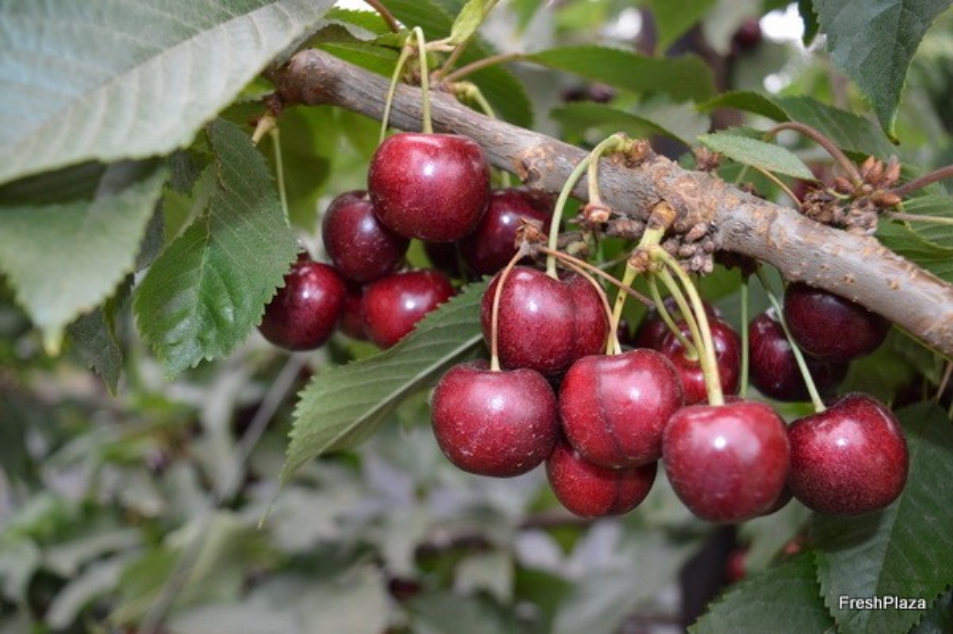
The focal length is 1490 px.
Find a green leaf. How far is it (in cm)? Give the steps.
Location: (219, 261)
Endpoints: (172, 372), (261, 156)
Apparent size = sqrt((261 - 172)**2 + (372 - 156)**2) = 234 px
Real size ~ 5.4 cm
Depth = focal length * real size / apparent size = 1490 * 5.4 / 234 = 34.4 cm
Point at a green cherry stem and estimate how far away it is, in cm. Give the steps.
Location: (791, 340)
Endpoints: (758, 267), (821, 410)
Apparent size = sqrt((821 - 758)**2 + (410 - 267)**2) = 156 px
Real size ~ 3.5 cm
Depth = focal length * real size / apparent size = 1490 * 3.5 / 156 = 33.4 cm
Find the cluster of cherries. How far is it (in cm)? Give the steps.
Location: (575, 363)
Endpoints: (299, 258), (899, 487)
Apparent size = sqrt((899 - 299)**2 + (487 - 258)**2) = 642 px
Real size ~ 14.1 cm
Depth = focal length * real size / apparent size = 1490 * 14.1 / 642 = 32.7 cm
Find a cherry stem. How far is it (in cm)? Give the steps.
Location: (701, 324)
Endpoints: (659, 247), (723, 404)
Apparent size = sqrt((723 - 659)**2 + (404 - 247)**2) = 170 px
Real size ~ 3.5 cm
Depth = focal length * real size / apparent size = 1490 * 3.5 / 170 = 30.7 cm
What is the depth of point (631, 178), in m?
0.33
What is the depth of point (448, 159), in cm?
33.6
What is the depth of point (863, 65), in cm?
35.0
